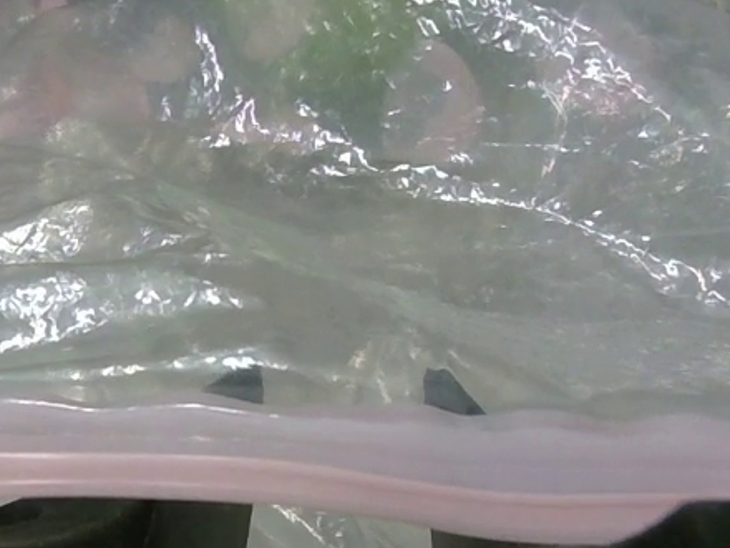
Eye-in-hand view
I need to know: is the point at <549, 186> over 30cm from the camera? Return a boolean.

False

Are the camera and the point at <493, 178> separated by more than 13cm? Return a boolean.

True

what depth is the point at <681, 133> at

Around 21.6cm

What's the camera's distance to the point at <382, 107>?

Around 21.9cm

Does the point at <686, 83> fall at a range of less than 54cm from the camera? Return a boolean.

True

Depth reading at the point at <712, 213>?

Around 21.4cm

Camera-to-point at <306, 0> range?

Around 22.1cm

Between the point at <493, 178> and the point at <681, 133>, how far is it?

Around 5.7cm

